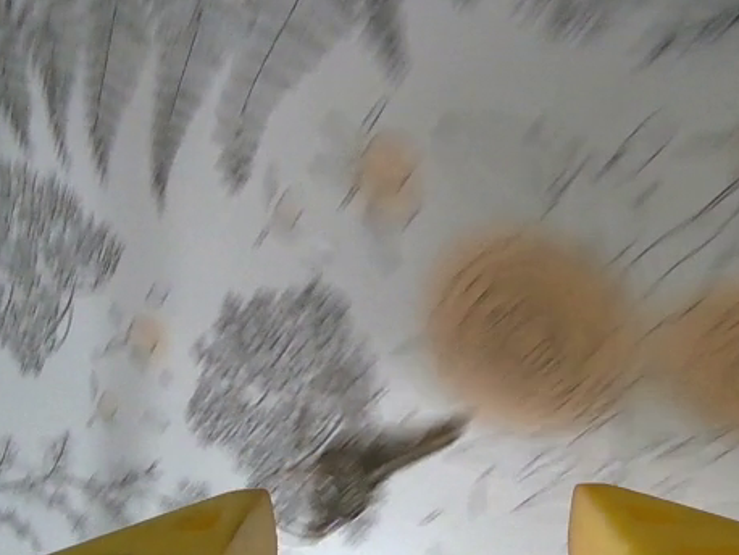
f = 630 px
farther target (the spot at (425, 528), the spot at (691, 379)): The spot at (425, 528).
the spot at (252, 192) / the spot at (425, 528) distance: 8.3 centimeters.
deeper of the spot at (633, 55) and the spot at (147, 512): The spot at (147, 512).
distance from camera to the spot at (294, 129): 13.1 centimeters.
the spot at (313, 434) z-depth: 14.6 centimeters.
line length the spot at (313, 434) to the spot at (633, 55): 10.2 centimeters.
